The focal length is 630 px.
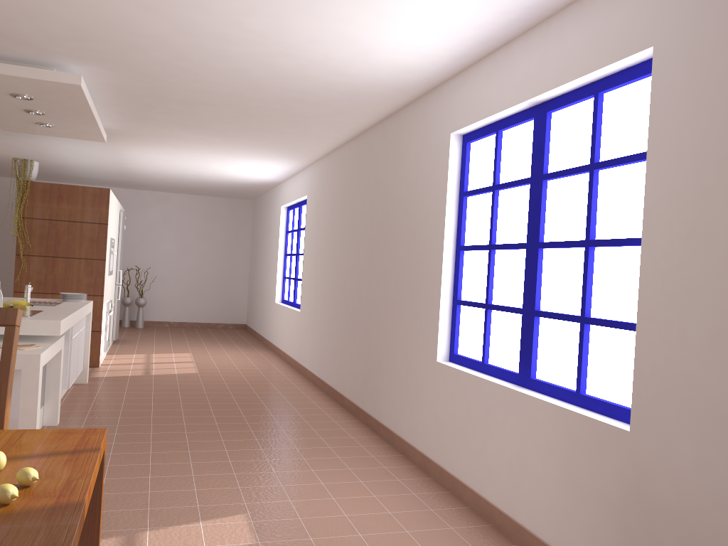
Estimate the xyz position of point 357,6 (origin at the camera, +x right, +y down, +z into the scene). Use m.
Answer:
(-0.03, -1.27, 2.99)

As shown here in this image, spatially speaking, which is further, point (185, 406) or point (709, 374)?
point (185, 406)

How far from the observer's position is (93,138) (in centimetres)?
605

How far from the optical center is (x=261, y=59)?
3.85 metres

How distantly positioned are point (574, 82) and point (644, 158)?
1.82 feet

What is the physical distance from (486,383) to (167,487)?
182cm

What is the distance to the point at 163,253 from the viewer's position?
38.4 feet

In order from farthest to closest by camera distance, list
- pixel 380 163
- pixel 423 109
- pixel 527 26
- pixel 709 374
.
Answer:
pixel 380 163
pixel 423 109
pixel 527 26
pixel 709 374

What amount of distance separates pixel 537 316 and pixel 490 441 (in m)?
0.71

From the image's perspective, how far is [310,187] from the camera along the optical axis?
7602 millimetres

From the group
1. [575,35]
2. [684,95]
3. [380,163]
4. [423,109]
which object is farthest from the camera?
[380,163]

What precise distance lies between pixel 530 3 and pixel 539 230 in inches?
41.4

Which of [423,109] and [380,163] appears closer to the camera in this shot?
[423,109]

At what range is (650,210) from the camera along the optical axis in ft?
7.56

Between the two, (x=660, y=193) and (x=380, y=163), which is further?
(x=380, y=163)

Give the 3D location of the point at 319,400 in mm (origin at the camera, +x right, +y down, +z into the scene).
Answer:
(-421, 1209, 5973)

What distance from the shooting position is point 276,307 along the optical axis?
9.23 meters

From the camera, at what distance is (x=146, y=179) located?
998 centimetres

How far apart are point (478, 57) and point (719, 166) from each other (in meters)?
1.86

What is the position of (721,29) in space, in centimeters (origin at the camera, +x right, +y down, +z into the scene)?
(116, -79, 205)

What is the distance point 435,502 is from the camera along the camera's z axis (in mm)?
3468

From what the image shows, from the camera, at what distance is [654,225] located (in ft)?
7.48

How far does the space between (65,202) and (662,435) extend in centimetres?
651
